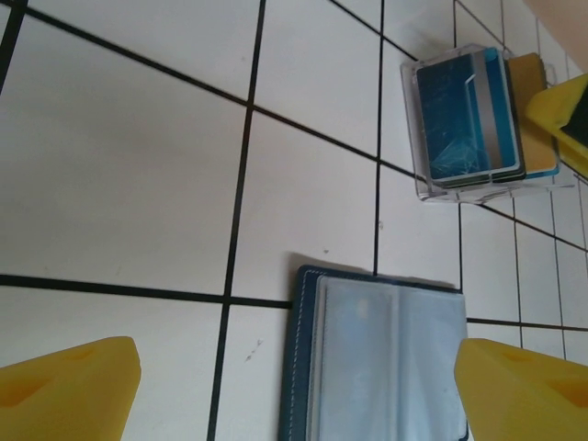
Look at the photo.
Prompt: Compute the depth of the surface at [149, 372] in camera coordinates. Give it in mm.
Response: 144 millimeters

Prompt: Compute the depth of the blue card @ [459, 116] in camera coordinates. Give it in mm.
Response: 257 millimeters

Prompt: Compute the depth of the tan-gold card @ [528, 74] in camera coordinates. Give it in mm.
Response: 251 millimeters

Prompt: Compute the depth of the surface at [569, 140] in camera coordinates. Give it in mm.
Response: 224 millimeters

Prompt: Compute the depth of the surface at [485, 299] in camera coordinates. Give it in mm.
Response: 304 millimeters

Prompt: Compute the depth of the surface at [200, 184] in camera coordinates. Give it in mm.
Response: 169 millimeters

